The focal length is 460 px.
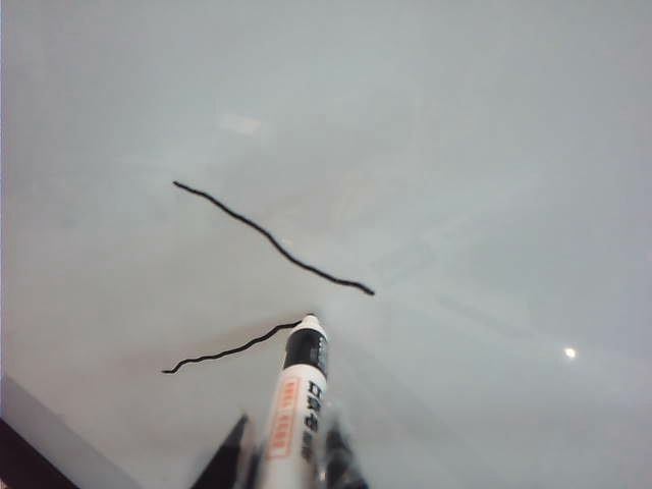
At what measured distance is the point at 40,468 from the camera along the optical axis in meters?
0.456

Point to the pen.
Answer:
[297, 402]

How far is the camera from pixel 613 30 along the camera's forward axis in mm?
150

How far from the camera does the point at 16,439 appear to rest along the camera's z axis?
1.569 feet
